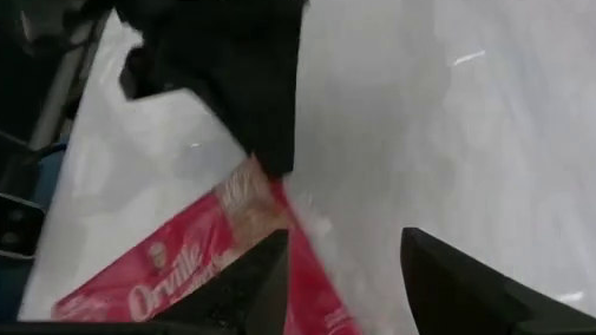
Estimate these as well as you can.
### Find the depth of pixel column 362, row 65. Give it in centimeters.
approximately 23.4 centimeters

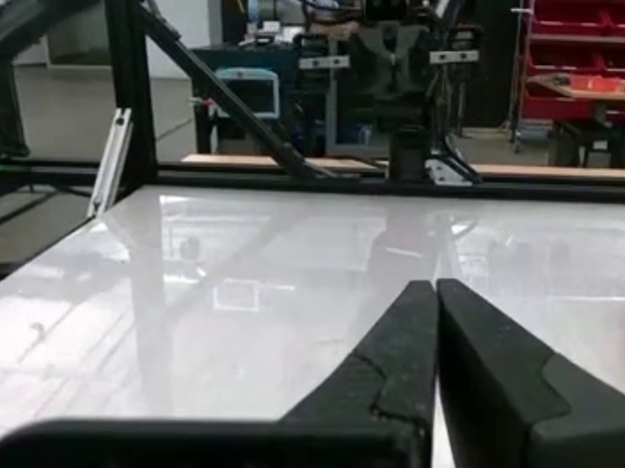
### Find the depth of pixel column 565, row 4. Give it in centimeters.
approximately 398.6 centimeters

